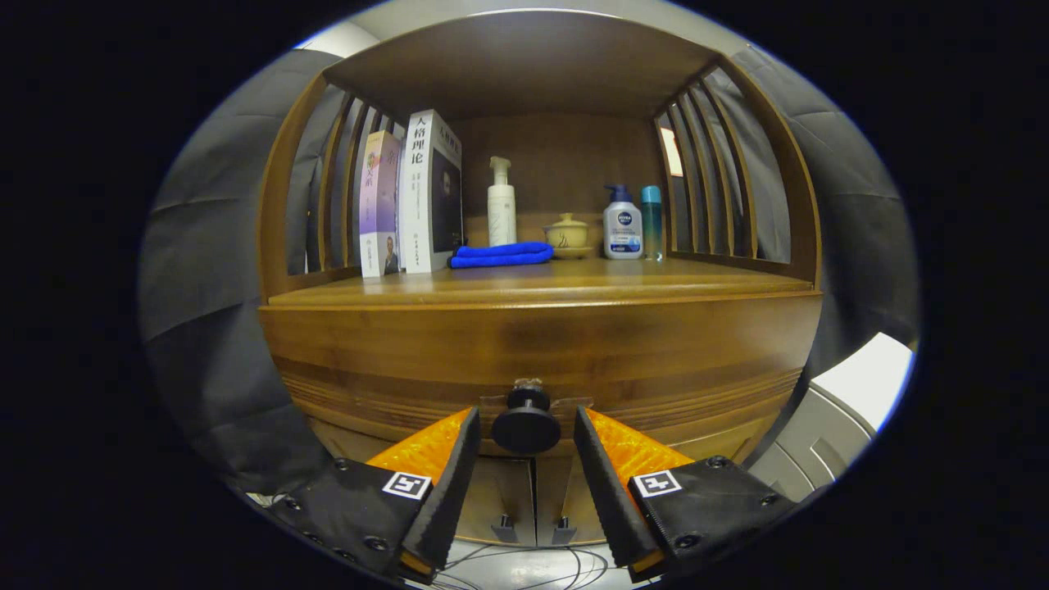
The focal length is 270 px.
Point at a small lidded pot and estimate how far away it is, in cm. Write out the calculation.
Pixel: (566, 235)
Edge pixels: (545, 240), (589, 233)
Size in the image = sqrt((589 - 545)^2 + (240 - 233)^2) = 45 px
True size ≈ 7.0 cm
Distance = focal length * true size / size in the image = 270 * 7.0 / 45 = 42.0 cm
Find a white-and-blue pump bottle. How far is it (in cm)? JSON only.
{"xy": [622, 225], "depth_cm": 38.2}
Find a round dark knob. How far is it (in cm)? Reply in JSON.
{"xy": [525, 424], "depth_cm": 13.1}
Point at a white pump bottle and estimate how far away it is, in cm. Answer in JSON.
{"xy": [501, 205], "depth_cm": 37.7}
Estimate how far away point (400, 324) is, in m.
0.168
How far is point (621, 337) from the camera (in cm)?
16.2
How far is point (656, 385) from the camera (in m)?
0.171
